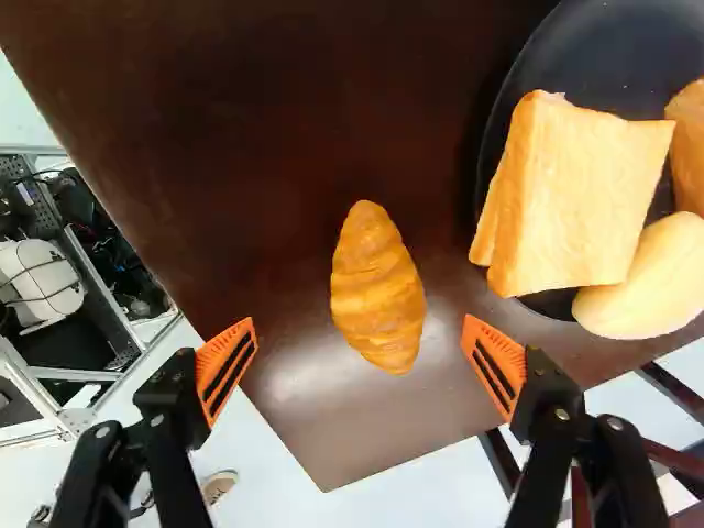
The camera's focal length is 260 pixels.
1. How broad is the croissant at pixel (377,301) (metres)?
0.063 metres.
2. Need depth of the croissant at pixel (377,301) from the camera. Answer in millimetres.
168 millimetres.
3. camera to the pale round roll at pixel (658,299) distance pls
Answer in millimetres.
184 millimetres.
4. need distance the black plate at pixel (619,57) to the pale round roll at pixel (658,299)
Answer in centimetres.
17.1 centimetres.
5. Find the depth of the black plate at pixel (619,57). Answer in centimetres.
16.6 centimetres.
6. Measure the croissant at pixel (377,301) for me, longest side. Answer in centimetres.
11.5 centimetres.
